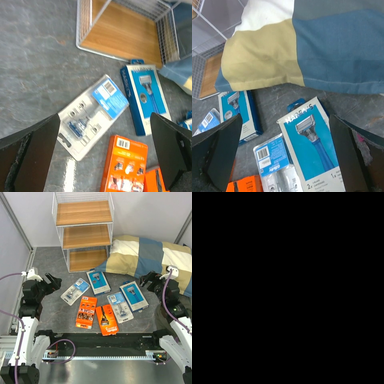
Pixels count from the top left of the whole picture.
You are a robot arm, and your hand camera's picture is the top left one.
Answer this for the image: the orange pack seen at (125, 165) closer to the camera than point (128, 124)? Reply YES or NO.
YES
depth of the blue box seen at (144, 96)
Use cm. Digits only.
42.2
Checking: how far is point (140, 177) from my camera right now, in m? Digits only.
0.359
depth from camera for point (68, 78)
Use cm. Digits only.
37.0
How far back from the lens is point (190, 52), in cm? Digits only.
42.6
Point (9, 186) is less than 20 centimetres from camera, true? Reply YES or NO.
YES
